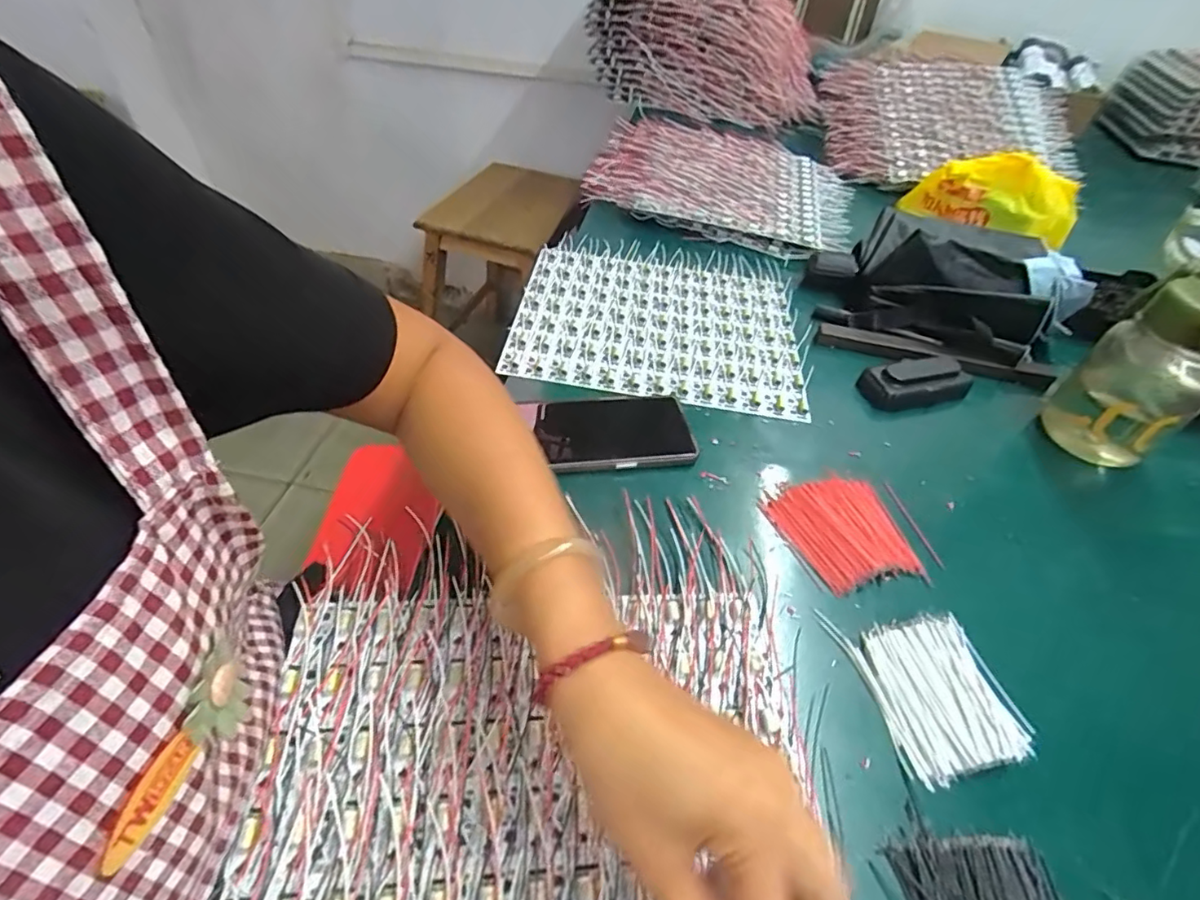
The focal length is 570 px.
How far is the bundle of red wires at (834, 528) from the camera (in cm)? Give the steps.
Edge pixels: (761, 505), (925, 577)
Real span ~ 13.6 cm
Span in pixels = sqrt((925 - 761)**2 + (577 - 505)**2) = 179 px
Distance from the camera = focal length * real span / span in pixels = 570 * 13.6 / 179 = 43.3 cm
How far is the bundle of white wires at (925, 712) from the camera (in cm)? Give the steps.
Edge pixels: (816, 612), (1033, 756)
Real span ~ 16.2 cm
Span in pixels = sqrt((1033 - 816)**2 + (756 - 612)**2) = 260 px
Distance from the camera = focal length * real span / span in pixels = 570 * 16.2 / 260 = 35.5 cm
